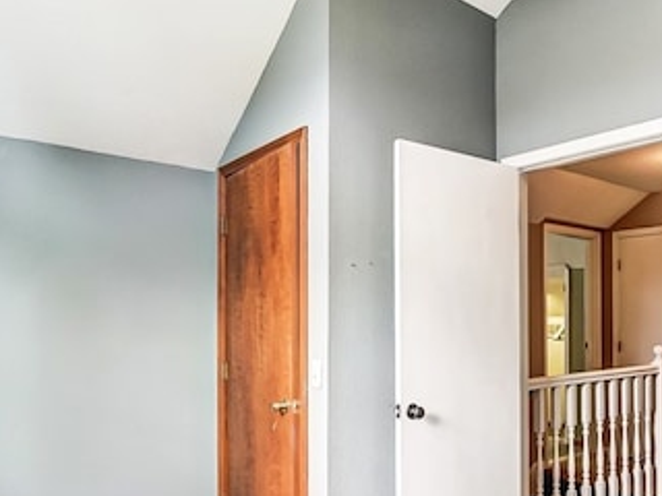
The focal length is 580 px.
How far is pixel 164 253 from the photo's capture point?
298 cm

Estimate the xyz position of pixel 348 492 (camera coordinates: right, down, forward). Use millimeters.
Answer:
(73, 951, 2144)

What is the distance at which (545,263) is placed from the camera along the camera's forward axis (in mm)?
4894

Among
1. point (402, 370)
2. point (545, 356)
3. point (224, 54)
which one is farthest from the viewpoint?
point (545, 356)

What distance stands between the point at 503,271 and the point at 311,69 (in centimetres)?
116

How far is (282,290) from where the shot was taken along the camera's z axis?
245 centimetres

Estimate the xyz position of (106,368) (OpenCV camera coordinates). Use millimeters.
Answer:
(-1025, 578, 2773)

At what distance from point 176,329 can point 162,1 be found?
146cm

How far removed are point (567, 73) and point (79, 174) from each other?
2.20 metres

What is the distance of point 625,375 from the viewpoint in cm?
332

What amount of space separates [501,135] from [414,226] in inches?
32.2

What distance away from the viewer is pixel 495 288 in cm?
247

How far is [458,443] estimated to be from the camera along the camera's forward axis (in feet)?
7.45

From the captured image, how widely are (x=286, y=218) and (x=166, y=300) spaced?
0.89m

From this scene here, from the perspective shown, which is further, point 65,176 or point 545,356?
point 545,356

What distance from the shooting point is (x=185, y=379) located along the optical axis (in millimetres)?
2965

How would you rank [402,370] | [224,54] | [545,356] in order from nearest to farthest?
[402,370] < [224,54] < [545,356]

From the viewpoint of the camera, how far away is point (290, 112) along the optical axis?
251 cm

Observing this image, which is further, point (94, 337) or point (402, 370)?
point (94, 337)

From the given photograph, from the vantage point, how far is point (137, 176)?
2.95 metres

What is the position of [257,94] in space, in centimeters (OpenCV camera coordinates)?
(-31, -68, 280)

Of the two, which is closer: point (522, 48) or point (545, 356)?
point (522, 48)

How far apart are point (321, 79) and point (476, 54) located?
2.88ft
